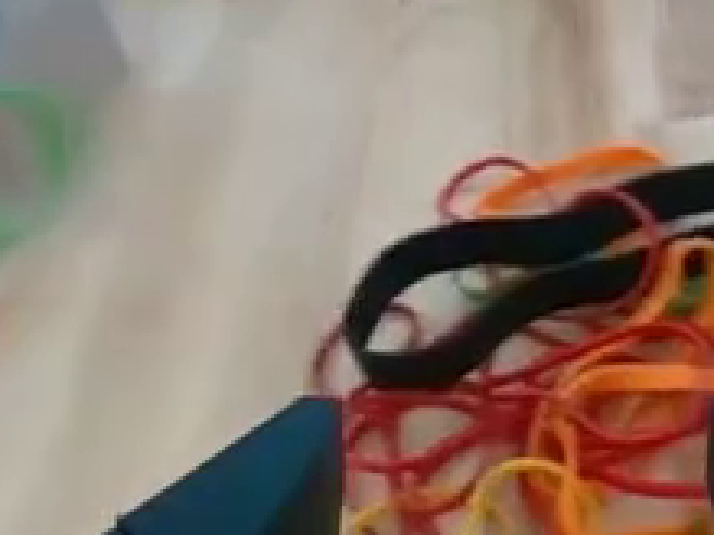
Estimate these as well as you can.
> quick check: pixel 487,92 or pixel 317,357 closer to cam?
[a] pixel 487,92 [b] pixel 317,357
b
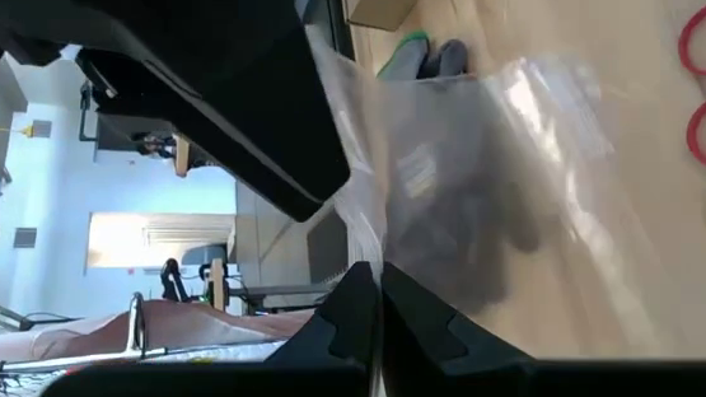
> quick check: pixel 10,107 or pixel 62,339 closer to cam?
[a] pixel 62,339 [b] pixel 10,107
a
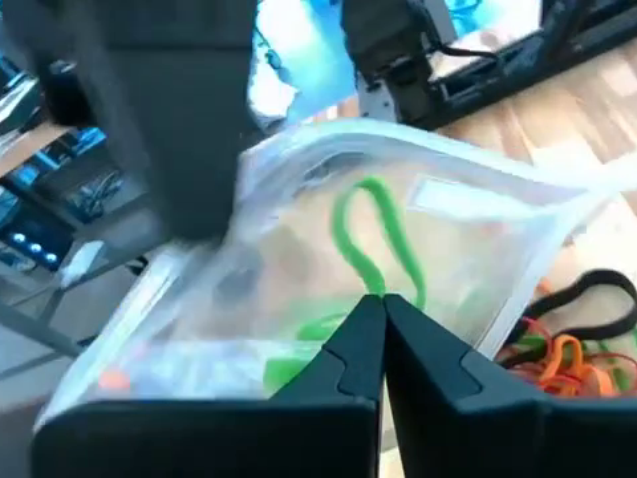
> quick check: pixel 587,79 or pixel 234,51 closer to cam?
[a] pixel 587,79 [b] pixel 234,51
b
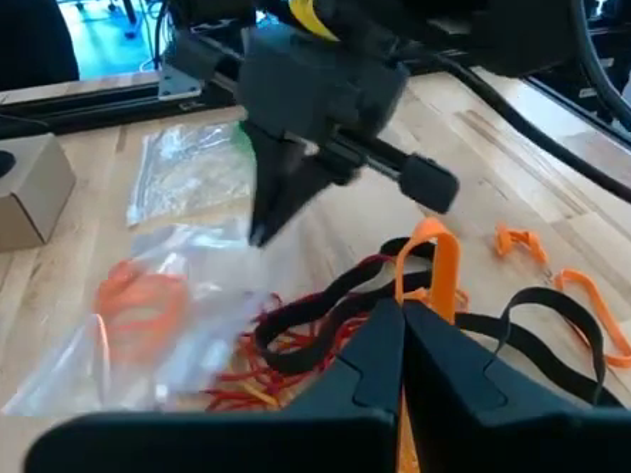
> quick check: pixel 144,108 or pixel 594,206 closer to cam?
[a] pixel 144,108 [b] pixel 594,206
b
